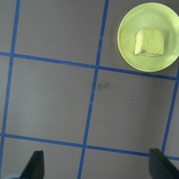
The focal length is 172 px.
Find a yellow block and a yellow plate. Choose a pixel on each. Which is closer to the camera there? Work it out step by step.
Yellow block: pixel (150, 42), depth: about 42.4 cm
Yellow plate: pixel (130, 41), depth: about 48.4 cm
Depths: 42.4 < 48.4
Answer: yellow block
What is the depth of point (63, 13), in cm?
47.6
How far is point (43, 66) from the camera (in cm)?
49.0
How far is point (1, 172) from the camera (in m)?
0.52
